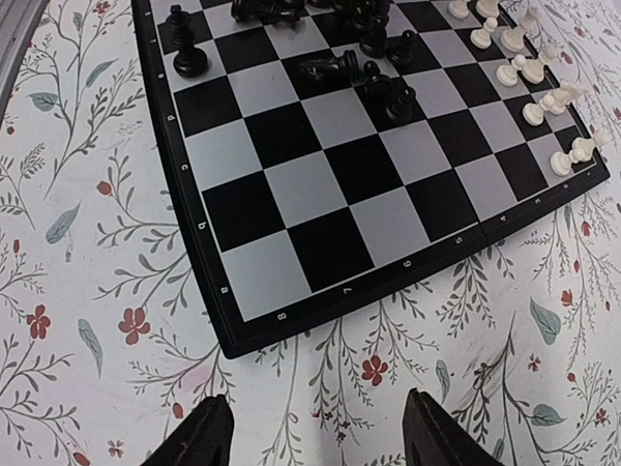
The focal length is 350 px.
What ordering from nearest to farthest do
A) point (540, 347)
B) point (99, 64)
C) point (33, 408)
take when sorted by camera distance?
1. point (33, 408)
2. point (540, 347)
3. point (99, 64)

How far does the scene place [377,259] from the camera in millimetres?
162

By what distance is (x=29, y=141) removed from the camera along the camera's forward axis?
0.177 m

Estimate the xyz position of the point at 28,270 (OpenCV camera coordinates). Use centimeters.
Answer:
(-16.3, 2.2, 15.9)

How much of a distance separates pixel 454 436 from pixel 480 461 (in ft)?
0.035

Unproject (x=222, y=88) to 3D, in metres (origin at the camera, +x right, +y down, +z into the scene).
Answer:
(-0.048, -0.078, 0.177)

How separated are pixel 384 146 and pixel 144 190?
13.1cm

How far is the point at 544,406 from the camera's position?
16.6 centimetres

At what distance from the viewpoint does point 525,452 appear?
0.158m

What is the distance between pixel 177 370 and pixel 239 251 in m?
0.068

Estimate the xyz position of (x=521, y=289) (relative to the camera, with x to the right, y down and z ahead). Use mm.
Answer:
(125, 34, 183)

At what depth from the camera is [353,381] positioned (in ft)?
0.535

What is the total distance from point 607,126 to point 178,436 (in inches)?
14.36

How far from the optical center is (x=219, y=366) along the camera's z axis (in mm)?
159

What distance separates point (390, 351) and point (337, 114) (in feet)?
0.411

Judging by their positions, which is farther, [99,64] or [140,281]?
[99,64]

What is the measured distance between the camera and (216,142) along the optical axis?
169 millimetres

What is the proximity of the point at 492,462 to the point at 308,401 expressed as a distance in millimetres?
116

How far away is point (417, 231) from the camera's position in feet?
0.550

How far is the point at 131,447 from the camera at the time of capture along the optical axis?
143 mm

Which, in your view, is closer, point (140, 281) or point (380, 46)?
point (140, 281)

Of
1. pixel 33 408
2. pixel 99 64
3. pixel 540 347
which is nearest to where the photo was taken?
pixel 33 408
